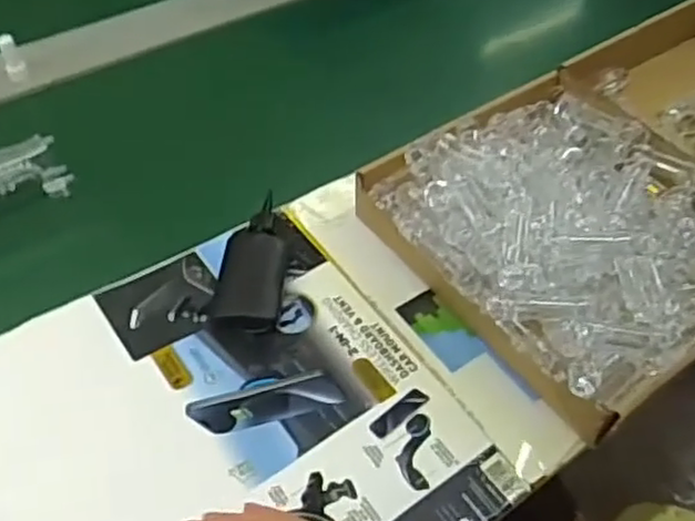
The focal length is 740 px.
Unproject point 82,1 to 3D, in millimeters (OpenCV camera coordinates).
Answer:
(-423, -417, 1210)

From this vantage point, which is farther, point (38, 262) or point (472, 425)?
point (38, 262)

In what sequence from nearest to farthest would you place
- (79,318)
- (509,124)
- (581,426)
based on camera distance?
(581,426) < (79,318) < (509,124)

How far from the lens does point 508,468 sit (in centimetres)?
54.0

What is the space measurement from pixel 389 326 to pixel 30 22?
0.86 m

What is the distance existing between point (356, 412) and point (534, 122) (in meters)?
0.34

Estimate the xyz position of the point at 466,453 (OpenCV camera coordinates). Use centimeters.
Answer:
(8.9, 14.4, 54.9)

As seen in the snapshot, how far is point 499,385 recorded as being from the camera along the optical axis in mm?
585

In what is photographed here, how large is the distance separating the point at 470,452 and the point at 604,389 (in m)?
0.12

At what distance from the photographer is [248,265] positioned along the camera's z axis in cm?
64.8

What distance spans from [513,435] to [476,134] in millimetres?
281

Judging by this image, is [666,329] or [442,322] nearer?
[666,329]

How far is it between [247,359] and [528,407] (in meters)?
0.23

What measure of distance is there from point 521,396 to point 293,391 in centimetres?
18.0

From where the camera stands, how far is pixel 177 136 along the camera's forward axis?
936 millimetres

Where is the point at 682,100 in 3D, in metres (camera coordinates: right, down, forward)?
(0.384, -0.184, 0.818)

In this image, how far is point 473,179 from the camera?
2.118 ft

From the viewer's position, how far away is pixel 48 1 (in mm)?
1168

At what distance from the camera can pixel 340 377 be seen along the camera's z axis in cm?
58.8

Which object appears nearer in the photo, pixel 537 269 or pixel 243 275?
pixel 537 269

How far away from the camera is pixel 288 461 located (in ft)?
1.78

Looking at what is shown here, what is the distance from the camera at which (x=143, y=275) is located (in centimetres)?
65.0

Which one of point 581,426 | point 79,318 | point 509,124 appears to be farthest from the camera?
point 509,124
